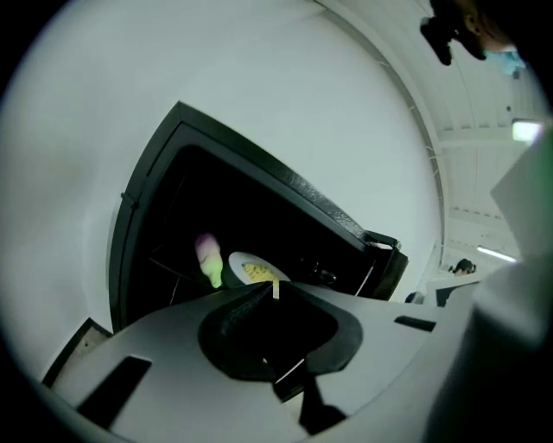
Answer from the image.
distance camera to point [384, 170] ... 67 cm
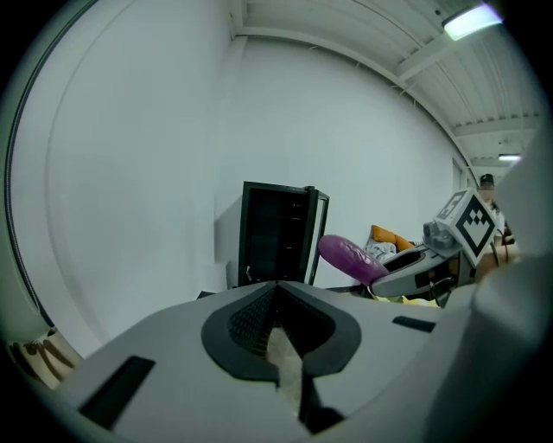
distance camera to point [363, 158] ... 103 cm
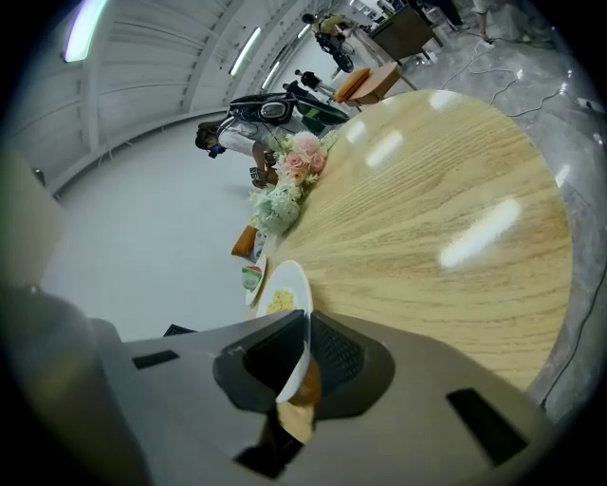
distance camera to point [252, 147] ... 87 cm
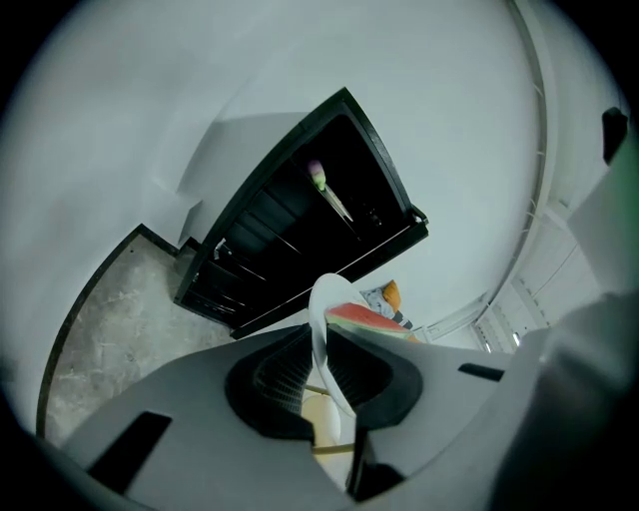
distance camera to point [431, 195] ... 70 cm
